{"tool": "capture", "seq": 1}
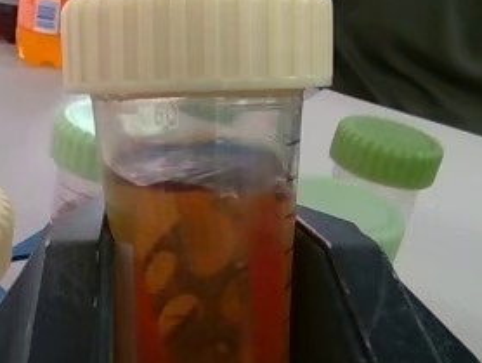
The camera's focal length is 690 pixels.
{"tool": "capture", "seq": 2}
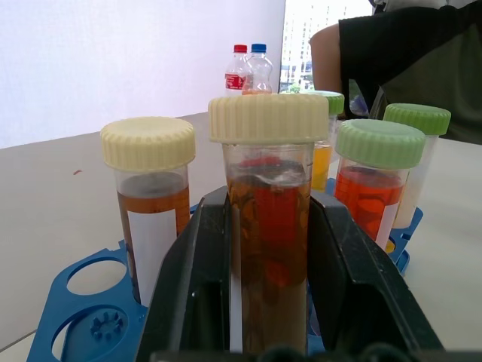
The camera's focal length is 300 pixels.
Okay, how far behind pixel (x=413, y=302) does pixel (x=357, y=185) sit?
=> The depth gap between pixel (x=413, y=302) and the farther pixel (x=357, y=185) is 2.4 inches.
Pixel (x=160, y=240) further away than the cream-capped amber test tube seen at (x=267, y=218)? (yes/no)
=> Yes
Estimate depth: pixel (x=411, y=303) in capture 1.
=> Relative to the camera, pixel (x=411, y=303) in capture 1 sits at a depth of 2.9 inches.
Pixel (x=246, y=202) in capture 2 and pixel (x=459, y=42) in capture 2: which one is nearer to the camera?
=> Comparing pixel (x=246, y=202) in capture 2 with pixel (x=459, y=42) in capture 2, the nearer to the camera is pixel (x=246, y=202) in capture 2.
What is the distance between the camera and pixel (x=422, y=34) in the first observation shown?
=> From the look of it, pixel (x=422, y=34) in the first observation shown is 37.6 inches from the camera.
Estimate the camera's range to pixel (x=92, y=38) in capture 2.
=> Pixel (x=92, y=38) in capture 2 appears at a camera distance of 28.7 inches.
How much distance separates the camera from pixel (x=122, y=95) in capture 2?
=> The depth at pixel (x=122, y=95) in capture 2 is 33.2 inches.
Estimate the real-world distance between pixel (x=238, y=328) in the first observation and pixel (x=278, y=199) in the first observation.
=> The distance separating pixel (x=238, y=328) in the first observation and pixel (x=278, y=199) in the first observation is roughly 0.6 inches.
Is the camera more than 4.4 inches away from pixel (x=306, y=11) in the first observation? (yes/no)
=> No
